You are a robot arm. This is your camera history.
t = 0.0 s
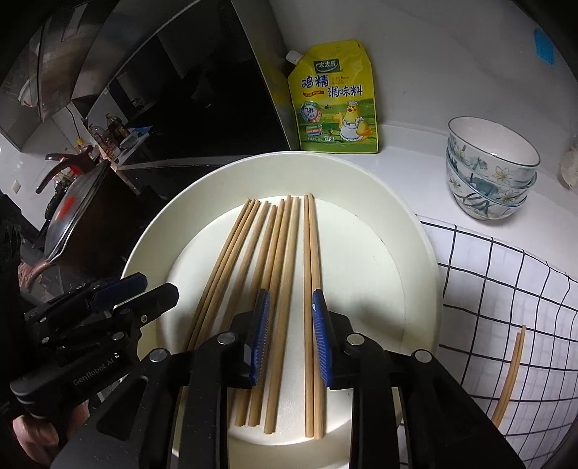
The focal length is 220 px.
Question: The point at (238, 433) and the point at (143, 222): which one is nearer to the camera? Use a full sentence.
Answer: When the point at (238, 433) and the point at (143, 222) are compared by distance to the camera, the closer is the point at (238, 433).

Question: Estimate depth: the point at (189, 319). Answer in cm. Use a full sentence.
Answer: Seen from the camera, the point at (189, 319) lies at a depth of 20.7 cm.

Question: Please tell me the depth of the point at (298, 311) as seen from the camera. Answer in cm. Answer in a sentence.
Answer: The distance from the camera to the point at (298, 311) comes out to 18.3 cm.

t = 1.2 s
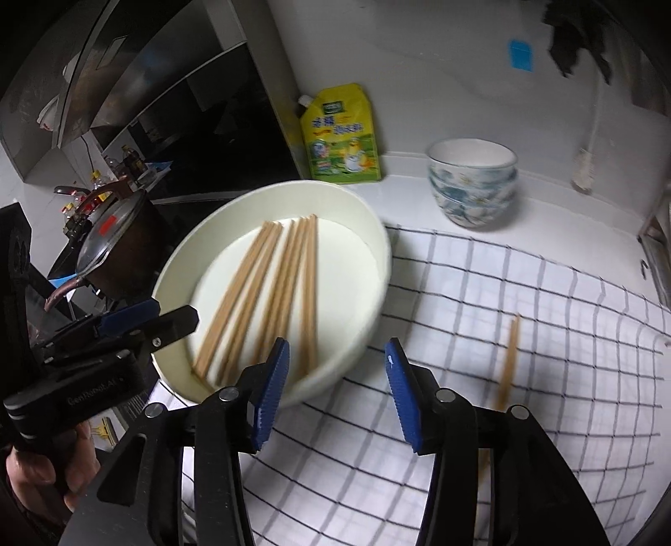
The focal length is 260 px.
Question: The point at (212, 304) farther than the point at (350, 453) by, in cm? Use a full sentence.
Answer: The range offset of the point at (212, 304) beyond the point at (350, 453) is 11.0 cm.

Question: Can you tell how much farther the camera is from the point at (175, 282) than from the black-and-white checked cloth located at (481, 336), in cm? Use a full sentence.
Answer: The additional distance from the camera to the point at (175, 282), beyond the black-and-white checked cloth located at (481, 336), is 7.4 cm.

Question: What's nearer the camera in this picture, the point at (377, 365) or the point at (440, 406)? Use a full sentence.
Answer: Of the point at (377, 365) and the point at (440, 406), the one in front from the camera's view is the point at (440, 406).

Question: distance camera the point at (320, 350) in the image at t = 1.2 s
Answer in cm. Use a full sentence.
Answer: The camera depth at the point at (320, 350) in the image at t = 1.2 s is 24.0 cm.

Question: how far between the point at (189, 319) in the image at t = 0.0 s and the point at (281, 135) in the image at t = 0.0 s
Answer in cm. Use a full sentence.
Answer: The straight-line distance between the point at (189, 319) in the image at t = 0.0 s and the point at (281, 135) in the image at t = 0.0 s is 27.2 cm.

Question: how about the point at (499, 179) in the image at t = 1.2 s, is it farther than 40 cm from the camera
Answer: no

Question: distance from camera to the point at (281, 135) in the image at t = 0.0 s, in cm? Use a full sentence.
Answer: The distance between the lens and the point at (281, 135) in the image at t = 0.0 s is 29.7 cm.

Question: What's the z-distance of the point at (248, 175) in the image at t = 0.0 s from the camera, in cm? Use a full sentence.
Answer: The z-distance from the camera to the point at (248, 175) in the image at t = 0.0 s is 24.0 cm.

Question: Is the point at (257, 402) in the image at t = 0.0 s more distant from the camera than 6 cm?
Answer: yes

